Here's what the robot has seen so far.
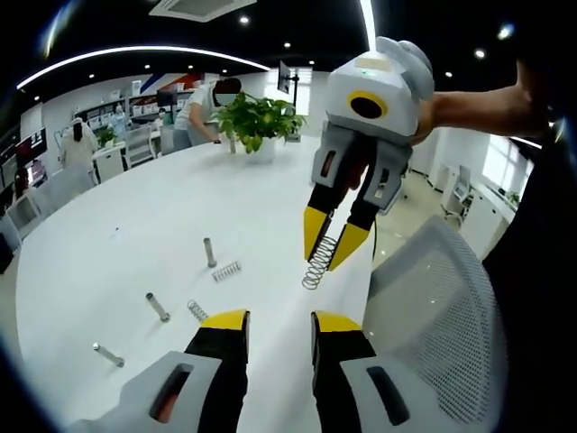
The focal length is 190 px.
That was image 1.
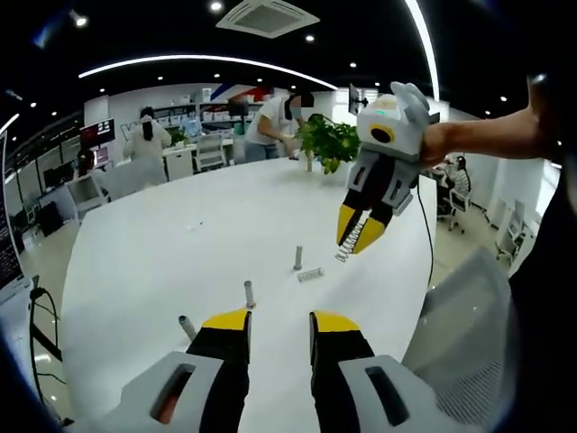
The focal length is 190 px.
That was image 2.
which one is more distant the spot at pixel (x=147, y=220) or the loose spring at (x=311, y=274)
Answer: The spot at pixel (x=147, y=220)
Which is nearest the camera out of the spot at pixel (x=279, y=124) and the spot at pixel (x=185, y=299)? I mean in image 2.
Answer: The spot at pixel (x=185, y=299)
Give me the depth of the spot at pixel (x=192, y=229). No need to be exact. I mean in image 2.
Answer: 51 centimetres
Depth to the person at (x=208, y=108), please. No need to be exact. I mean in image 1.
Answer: 127 centimetres
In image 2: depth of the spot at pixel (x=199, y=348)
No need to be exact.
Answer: 6 centimetres
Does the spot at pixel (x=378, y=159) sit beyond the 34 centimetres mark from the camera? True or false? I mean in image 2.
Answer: False
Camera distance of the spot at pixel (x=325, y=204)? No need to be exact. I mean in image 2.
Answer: 68 centimetres
